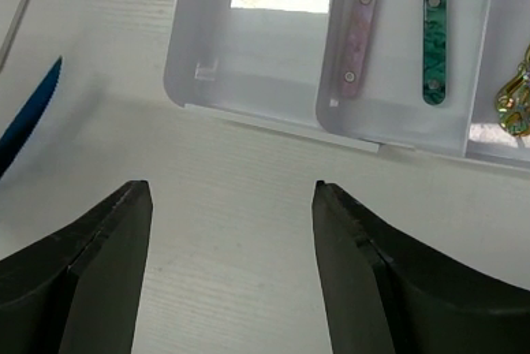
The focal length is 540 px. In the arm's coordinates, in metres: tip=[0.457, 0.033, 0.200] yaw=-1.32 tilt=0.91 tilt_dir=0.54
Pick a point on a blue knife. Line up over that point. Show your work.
Blue knife: pixel (19, 130)
Going straight down, the gripper lands at: (342, 152)
Error right in the image: about -0.238 m
Error up in the image: about 0.014 m
Image right, in the arm's axes = (cos(yaw), sin(yaw)) = (cos(-1.32), sin(-1.32)) = (0.248, -0.969)
Image up, in the arm's axes = (-sin(yaw), cos(yaw)) = (0.969, 0.248)
Move = error right * image right + error up * image up = -0.238 * (0.248, -0.969) + 0.014 * (0.969, 0.248) = (-0.045, 0.234) m
Goal = tip + move = (0.457, 0.033) + (-0.045, 0.234) = (0.412, 0.267) m
Distance to move = sqrt((-0.045)^2 + 0.234^2) = 0.238 m
Lined up before moving (within 0.02 m)? 0.238 >= 0.02, so no
